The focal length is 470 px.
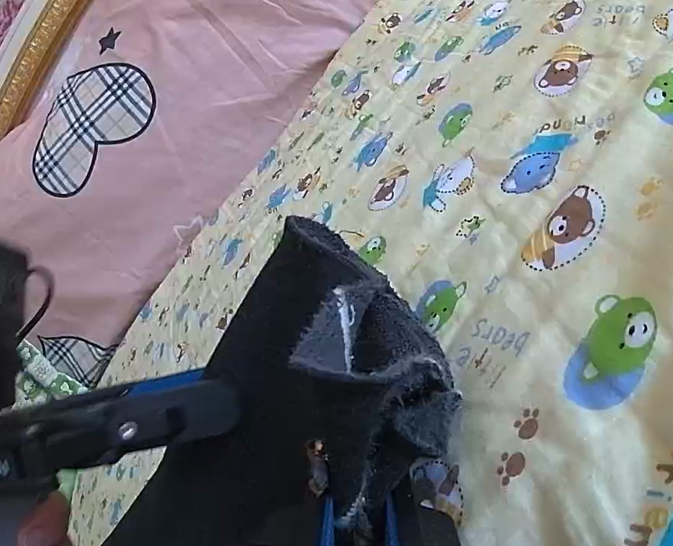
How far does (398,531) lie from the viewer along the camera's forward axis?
0.268 feet

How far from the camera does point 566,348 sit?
10.0 centimetres

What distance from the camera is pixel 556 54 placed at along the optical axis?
19.2 cm

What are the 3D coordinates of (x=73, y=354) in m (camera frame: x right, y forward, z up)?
(-0.433, 0.682, -0.119)

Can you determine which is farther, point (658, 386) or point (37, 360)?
point (37, 360)

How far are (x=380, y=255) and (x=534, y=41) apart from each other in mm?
145

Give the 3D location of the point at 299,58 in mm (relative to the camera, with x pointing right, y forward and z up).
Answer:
(-47, 551, 273)

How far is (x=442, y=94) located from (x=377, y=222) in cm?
10.0

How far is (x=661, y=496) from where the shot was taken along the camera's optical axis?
0.062 m

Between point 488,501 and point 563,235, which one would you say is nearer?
point 488,501

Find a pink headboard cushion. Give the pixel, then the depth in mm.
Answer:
[207, 34], 542 mm

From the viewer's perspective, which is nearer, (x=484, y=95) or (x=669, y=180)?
(x=669, y=180)

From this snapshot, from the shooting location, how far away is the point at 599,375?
88mm

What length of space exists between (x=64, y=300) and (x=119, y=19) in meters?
0.427

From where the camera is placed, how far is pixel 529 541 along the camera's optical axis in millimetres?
77

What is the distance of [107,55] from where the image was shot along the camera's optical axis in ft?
1.852

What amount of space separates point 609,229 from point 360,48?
46.0 centimetres

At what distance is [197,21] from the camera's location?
1.764 feet
